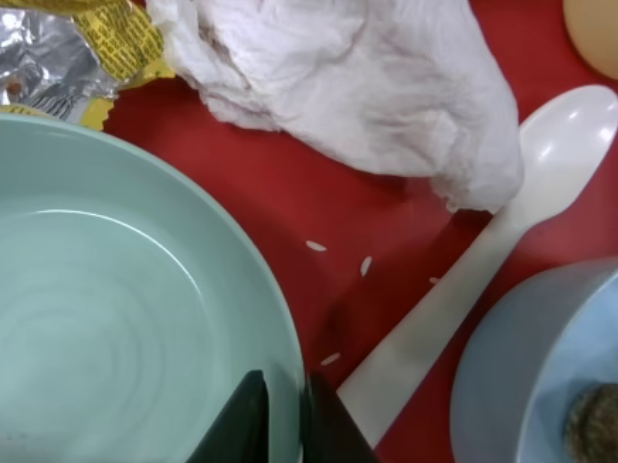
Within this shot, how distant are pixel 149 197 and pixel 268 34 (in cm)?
5.4

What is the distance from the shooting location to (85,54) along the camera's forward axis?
11.2cm

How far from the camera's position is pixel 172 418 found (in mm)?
130

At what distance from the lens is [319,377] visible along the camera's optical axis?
0.089m

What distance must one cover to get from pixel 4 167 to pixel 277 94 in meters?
0.071

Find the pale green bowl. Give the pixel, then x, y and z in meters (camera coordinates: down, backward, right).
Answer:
(50, 302), at (0.019, -0.122, -0.071)

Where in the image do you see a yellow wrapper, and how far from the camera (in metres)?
(107,34), 0.112 metres

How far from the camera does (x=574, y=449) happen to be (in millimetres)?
161

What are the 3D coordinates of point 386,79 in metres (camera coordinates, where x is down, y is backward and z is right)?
(-0.039, -0.120, 0.020)

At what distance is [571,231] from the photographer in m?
0.173

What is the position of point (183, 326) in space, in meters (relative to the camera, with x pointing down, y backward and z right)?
(0.027, -0.129, -0.036)

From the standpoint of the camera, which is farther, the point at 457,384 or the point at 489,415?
the point at 457,384

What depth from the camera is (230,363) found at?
0.127m

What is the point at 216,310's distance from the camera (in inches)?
5.01

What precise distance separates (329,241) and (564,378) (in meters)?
0.101

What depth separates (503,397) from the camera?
12.3 centimetres

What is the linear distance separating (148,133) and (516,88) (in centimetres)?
12.7

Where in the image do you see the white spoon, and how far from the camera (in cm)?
[502, 245], 15.3 cm

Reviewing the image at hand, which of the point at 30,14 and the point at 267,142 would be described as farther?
the point at 267,142

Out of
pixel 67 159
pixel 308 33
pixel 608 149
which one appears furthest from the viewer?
pixel 608 149
